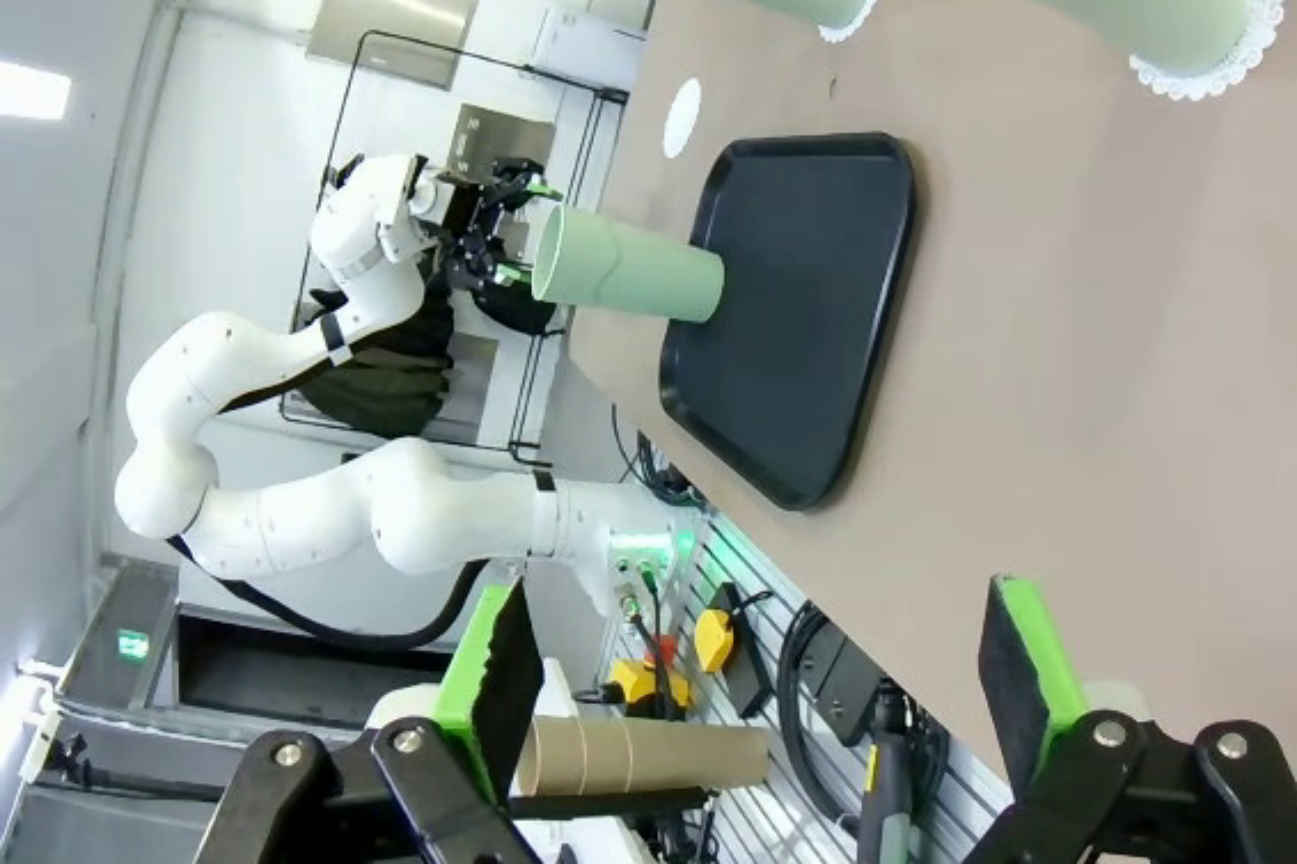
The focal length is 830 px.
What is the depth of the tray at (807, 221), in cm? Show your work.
Real size ~ 26.7 cm
Opposite edges: (740, 475), (827, 135)
Size in the image = sqrt((827 - 740)**2 + (475 - 135)**2) = 351 px
Depth = focal length * real size / size in the image = 830 * 26.7 / 351 = 63.1 cm
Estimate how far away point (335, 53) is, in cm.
373.6
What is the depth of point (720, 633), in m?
0.878
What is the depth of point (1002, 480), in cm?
40.9
